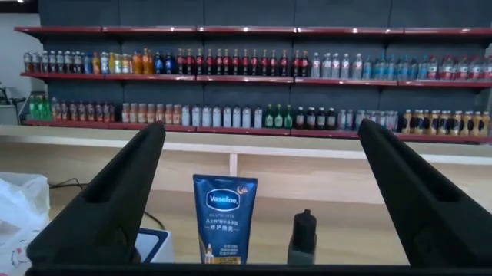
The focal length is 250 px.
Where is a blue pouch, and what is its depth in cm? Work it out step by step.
Position in the image: (224, 192)
Opposite edges: (197, 219), (250, 219)
Size in pixels = 250 - 197 = 53 px
True size ~ 6.8 cm
Depth = focal length * true size / size in pixels = 250 * 6.8 / 53 = 32.1 cm
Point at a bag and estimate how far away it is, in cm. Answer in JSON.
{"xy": [24, 188], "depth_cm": 49.1}
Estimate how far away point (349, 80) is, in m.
1.85
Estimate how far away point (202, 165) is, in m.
0.70
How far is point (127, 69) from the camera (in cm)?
198.4
